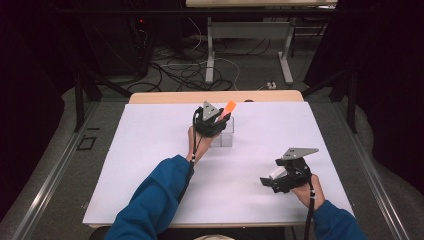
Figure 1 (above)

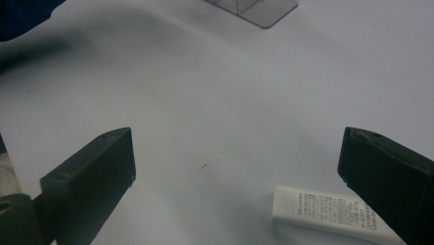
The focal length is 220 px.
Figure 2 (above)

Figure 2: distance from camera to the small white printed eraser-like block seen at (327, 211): 4.7 inches.
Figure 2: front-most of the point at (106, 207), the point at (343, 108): The point at (106, 207).
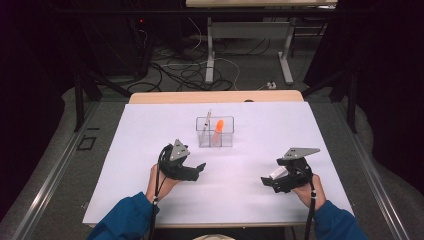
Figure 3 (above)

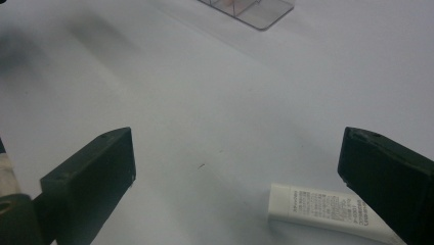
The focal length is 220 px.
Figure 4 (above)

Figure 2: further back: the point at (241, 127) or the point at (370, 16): The point at (370, 16).
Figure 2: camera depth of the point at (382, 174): 2.9 inches.
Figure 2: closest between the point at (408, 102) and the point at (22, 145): The point at (408, 102).
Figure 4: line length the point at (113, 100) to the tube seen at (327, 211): 8.0 inches.
